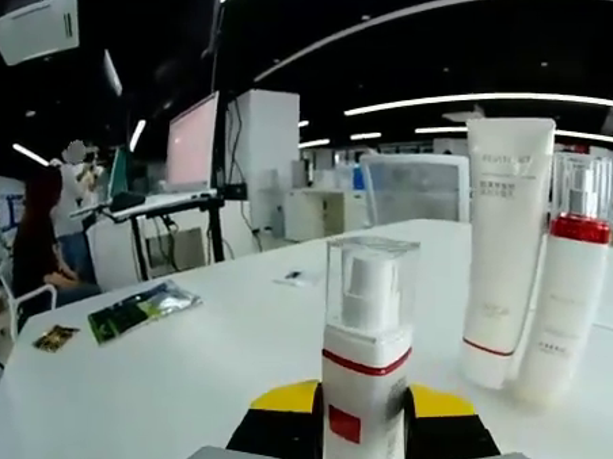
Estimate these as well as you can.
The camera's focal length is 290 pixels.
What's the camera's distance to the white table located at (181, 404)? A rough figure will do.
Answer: approximately 17 cm
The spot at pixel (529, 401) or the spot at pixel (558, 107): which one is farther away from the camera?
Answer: the spot at pixel (558, 107)
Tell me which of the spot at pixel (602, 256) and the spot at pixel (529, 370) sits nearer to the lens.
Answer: the spot at pixel (602, 256)
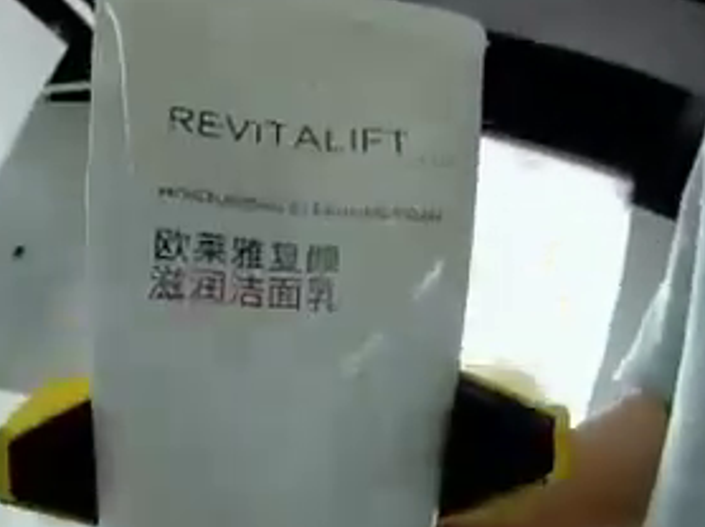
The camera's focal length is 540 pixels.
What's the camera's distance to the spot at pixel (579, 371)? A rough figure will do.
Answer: approximately 243 cm
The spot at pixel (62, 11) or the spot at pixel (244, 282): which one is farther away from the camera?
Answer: the spot at pixel (62, 11)
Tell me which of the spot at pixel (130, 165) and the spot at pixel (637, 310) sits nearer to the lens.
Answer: the spot at pixel (130, 165)
